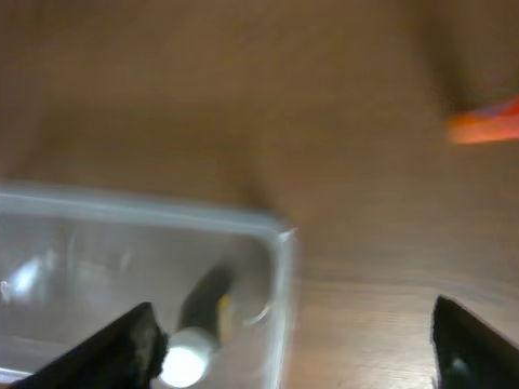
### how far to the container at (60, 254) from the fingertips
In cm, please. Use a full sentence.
Measured from the fingertips, the container at (60, 254) is 33.3 cm away.

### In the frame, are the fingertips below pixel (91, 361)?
No.

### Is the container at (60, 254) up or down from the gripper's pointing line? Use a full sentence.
In the tool frame, the vertical direction toward the container at (60, 254) is down.

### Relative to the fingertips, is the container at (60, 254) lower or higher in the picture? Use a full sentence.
The container at (60, 254) is higher in the picture.

